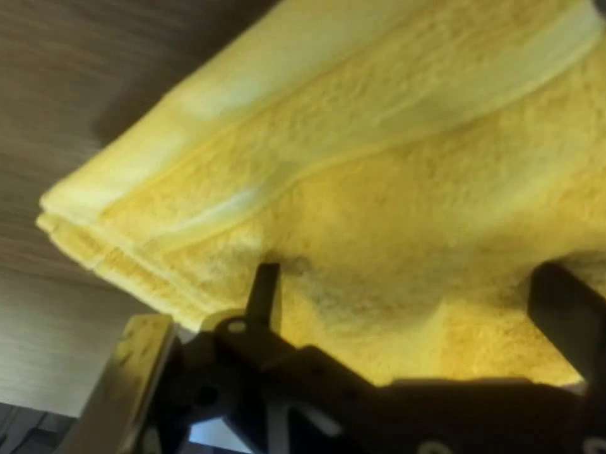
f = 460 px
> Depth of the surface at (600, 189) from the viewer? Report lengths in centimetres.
12.3
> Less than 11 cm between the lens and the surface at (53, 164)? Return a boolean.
False
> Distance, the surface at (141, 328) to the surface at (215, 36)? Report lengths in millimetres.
76
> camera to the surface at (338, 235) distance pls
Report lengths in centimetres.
14.0
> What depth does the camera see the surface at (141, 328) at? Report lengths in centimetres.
11.4
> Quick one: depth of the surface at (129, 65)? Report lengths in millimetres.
130
